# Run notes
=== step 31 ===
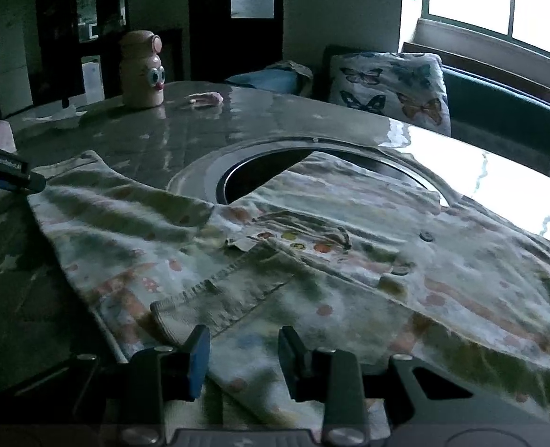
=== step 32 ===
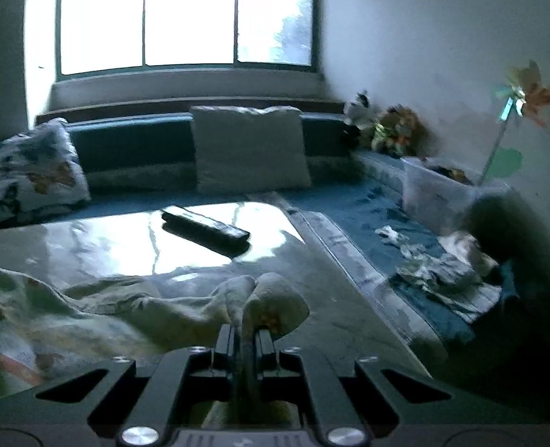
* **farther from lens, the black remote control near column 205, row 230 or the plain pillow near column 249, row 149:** the plain pillow
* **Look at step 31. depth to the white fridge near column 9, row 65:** 308 centimetres
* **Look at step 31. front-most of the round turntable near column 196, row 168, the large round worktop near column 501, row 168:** the round turntable
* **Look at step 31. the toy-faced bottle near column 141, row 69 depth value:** 57 centimetres
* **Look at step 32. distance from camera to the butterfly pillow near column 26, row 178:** 135 centimetres
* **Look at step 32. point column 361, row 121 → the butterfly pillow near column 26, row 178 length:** 189 centimetres
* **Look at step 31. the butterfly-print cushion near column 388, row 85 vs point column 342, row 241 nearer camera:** point column 342, row 241
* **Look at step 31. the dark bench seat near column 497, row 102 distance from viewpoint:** 148 centimetres
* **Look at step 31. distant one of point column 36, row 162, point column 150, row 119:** point column 150, row 119
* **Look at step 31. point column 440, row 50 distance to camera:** 196 centimetres
